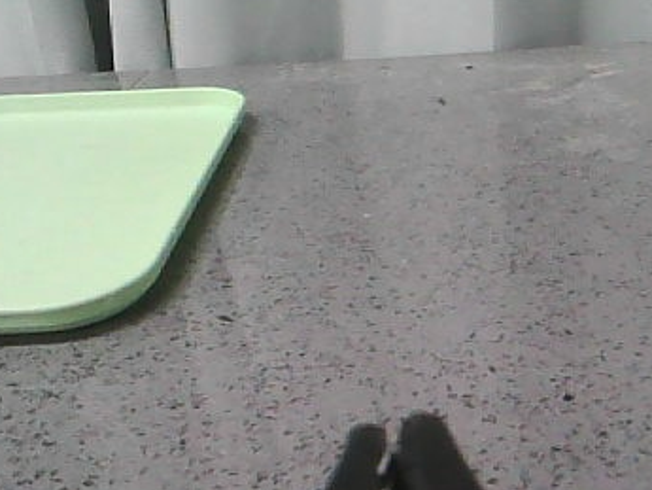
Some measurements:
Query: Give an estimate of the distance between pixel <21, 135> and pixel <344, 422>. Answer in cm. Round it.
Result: Approximately 34 centimetres.
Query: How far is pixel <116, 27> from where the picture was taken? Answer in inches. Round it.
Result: The camera is 26 inches from pixel <116, 27>.
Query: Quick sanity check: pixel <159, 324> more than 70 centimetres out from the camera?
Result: no
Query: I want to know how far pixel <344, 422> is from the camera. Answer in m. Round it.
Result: 0.27 metres, roughly.
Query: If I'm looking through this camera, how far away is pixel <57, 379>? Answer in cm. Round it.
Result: About 31 centimetres.
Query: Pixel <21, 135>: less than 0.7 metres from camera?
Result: yes
